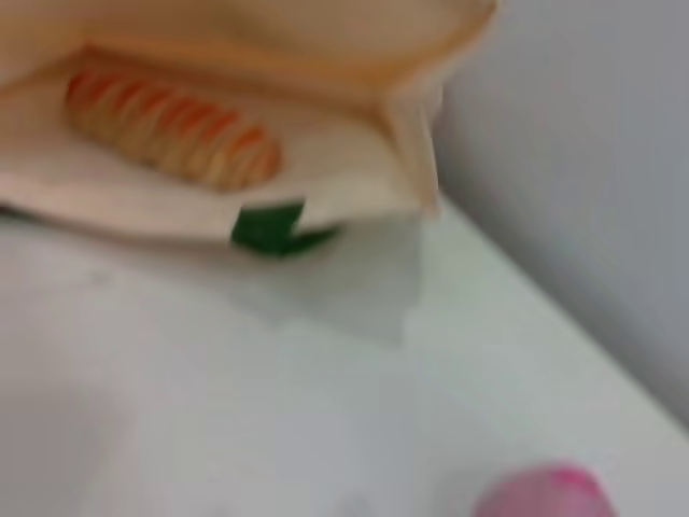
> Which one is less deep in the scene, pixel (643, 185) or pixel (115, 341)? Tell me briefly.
Pixel (115, 341), I think.
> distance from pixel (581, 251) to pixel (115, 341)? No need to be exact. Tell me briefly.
Best guess: 29 centimeters.
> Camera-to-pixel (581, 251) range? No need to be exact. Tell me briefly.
43 centimeters or so.
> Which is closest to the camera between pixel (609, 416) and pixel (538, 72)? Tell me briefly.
Pixel (609, 416) is in front.
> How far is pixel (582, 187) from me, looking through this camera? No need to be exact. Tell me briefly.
41 centimeters or so.
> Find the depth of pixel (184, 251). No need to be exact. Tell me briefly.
It's 37 centimeters away.
